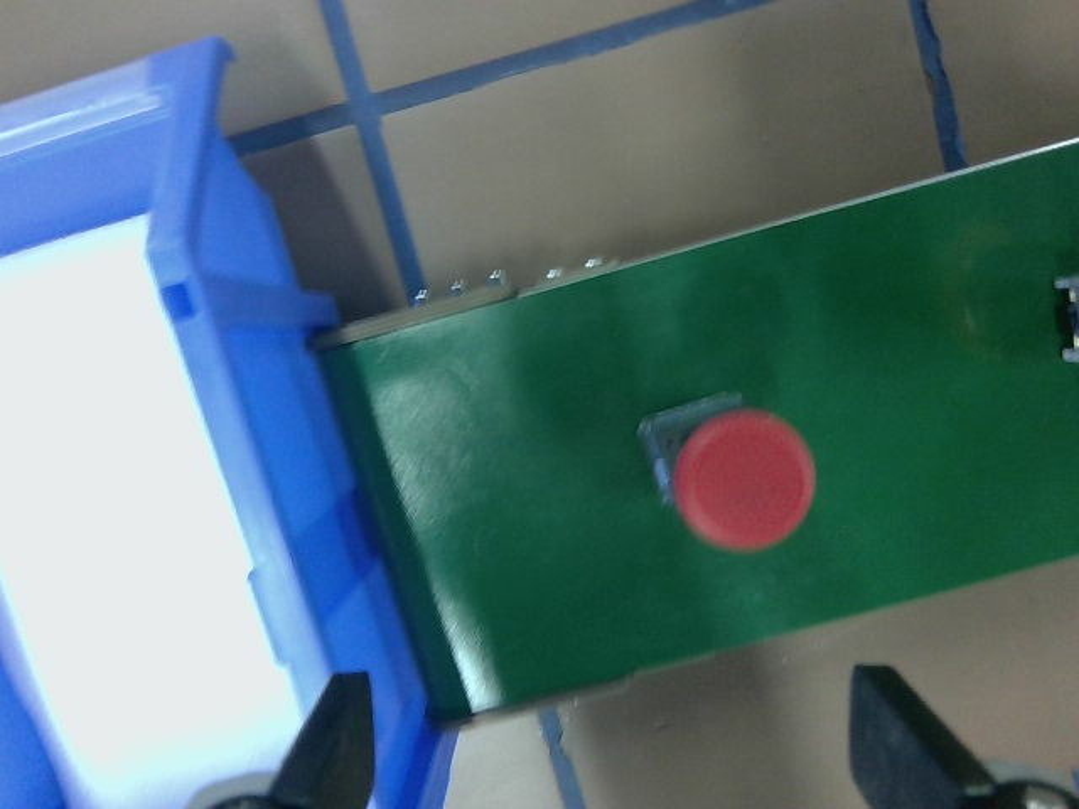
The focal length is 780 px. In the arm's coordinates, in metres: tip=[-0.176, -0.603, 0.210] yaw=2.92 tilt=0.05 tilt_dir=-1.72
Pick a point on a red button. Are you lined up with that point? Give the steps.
Red button: at (744, 471)
Spot straight below the gripper: (582, 541)
Gap right in the picture ≈ 0.048 m
Gap up in the picture ≈ 0.032 m
Picture right, in the arm's axes = (cos(yaw), sin(yaw)) = (cos(2.92), sin(2.92)) = (-0.976, 0.220)
Picture up, in the arm's axes = (-sin(yaw), cos(yaw)) = (-0.220, -0.976)
Move = gap right × picture right + gap up × picture up = 0.048 × (-0.976, 0.220) + 0.032 × (-0.220, -0.976) = (-0.054, -0.021) m
Goal = tip + move = (-0.176, -0.603) + (-0.054, -0.021) = (-0.230, -0.624) m
Distance to move = √((-0.054)² + (-0.021)²) = 0.058 m
Lined up (within 0.02 m)? 0.058 ≥ 0.02, so no
